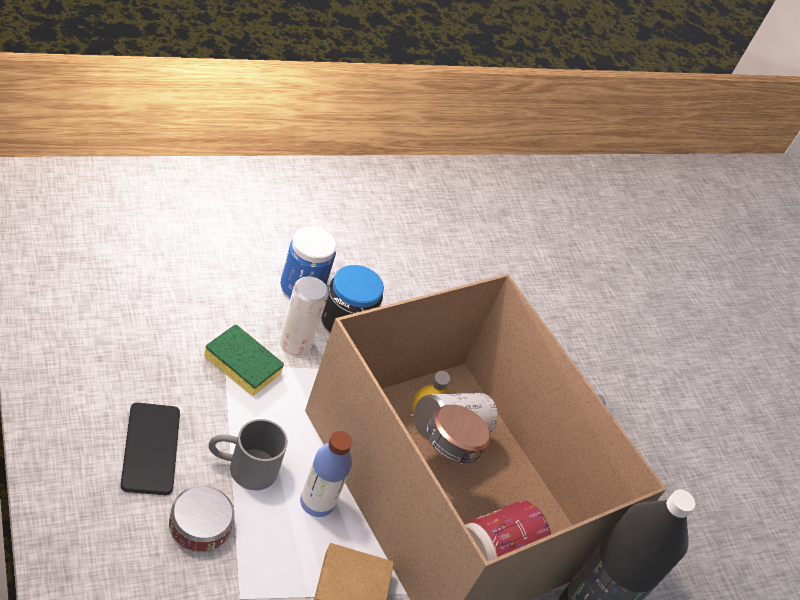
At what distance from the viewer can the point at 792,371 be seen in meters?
1.983

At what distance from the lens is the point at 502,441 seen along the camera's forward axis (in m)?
1.695

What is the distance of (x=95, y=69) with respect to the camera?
174.3 centimetres

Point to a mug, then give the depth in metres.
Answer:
[258, 445], 1.559 metres

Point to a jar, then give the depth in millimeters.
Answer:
(308, 257), 1704 millimeters

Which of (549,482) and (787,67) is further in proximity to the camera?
(787,67)

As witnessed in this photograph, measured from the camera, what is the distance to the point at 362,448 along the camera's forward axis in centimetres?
149.9

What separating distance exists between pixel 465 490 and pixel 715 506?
1.390 feet

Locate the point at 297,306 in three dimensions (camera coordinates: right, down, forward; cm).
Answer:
(-15.5, 1.0, 162.7)

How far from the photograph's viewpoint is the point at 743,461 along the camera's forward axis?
1.805 m

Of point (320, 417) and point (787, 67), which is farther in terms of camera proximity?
point (787, 67)

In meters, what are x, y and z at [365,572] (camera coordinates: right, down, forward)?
(-0.046, 0.366, 1.449)

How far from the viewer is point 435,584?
140.4 centimetres

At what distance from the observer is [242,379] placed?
1623 mm

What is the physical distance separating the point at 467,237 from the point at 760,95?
76.6 centimetres

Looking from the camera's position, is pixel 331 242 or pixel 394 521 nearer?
pixel 394 521

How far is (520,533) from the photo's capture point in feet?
4.861

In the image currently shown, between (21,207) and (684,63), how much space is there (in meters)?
3.000

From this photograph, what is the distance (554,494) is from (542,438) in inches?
3.48
